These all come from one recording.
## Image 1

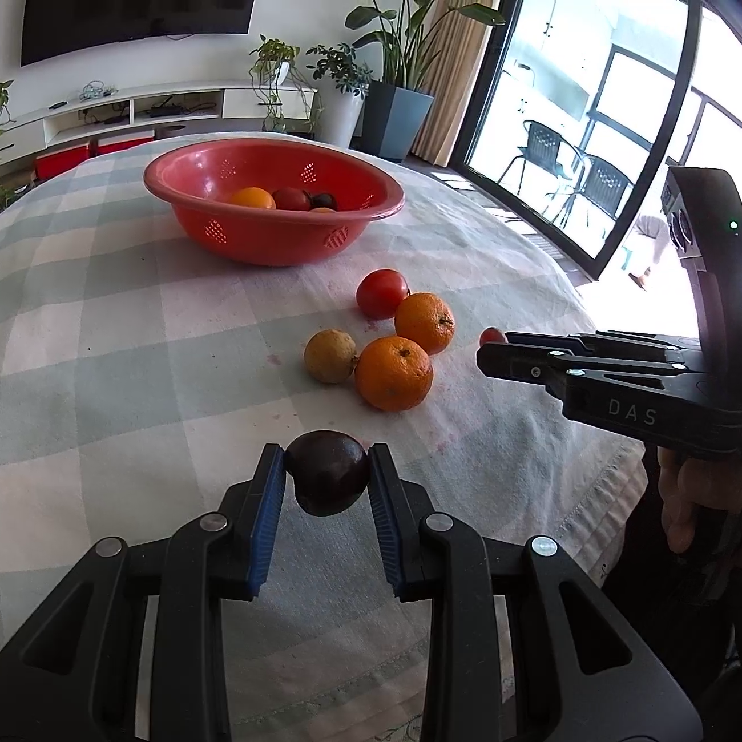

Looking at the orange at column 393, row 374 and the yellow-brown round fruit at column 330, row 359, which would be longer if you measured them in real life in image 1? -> orange
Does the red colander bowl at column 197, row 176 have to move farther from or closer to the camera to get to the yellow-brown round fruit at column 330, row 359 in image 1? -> closer
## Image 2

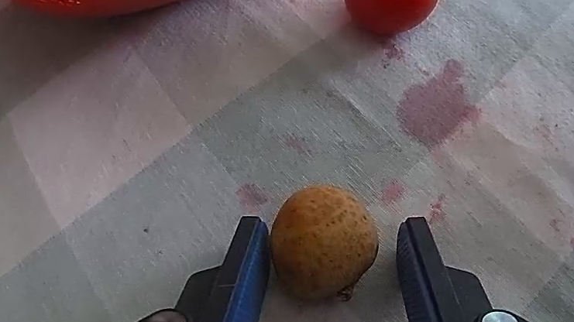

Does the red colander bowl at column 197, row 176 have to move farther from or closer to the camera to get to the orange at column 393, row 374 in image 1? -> closer
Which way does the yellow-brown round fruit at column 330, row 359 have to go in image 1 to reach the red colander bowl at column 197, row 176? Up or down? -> up
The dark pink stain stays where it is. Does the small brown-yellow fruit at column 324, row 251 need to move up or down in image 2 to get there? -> up
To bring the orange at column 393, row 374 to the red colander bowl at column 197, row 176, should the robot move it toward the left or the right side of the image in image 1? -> left
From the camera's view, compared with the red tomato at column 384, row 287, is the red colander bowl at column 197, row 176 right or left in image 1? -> left
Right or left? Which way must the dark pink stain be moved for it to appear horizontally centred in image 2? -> left
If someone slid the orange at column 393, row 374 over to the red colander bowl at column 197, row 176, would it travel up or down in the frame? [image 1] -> up
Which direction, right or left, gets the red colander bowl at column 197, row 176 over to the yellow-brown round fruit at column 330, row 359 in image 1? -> right
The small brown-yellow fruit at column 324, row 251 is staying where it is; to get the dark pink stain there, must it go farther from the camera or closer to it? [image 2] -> closer
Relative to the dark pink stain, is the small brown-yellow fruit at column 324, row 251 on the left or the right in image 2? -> left
